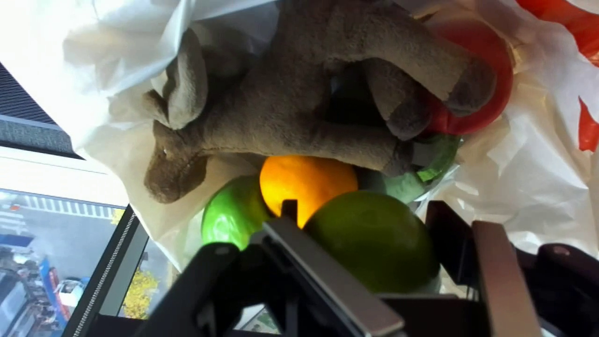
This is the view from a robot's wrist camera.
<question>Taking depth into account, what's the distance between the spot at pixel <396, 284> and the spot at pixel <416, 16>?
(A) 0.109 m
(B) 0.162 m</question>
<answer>(B) 0.162 m</answer>
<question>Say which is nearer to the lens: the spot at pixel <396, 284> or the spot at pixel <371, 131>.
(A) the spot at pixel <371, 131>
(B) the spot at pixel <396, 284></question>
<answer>(B) the spot at pixel <396, 284></answer>
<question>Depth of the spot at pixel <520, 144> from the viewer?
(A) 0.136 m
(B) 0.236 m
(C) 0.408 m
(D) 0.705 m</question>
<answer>(B) 0.236 m</answer>
